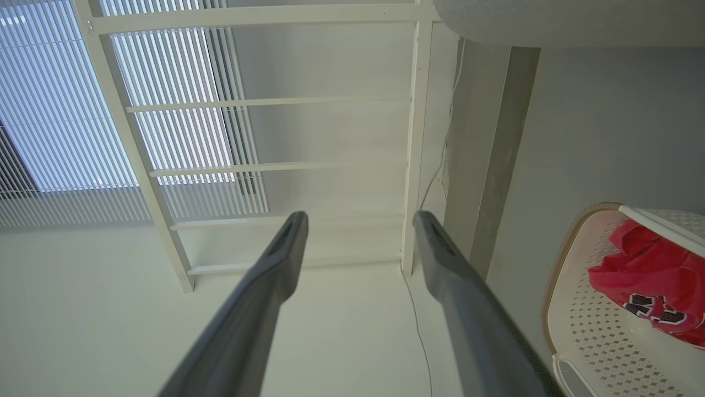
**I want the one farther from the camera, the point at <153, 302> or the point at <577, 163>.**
the point at <153, 302>

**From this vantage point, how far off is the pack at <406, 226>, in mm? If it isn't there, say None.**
None

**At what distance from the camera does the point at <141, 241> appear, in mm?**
1108 mm

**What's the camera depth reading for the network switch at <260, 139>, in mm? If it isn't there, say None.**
None

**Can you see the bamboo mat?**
no

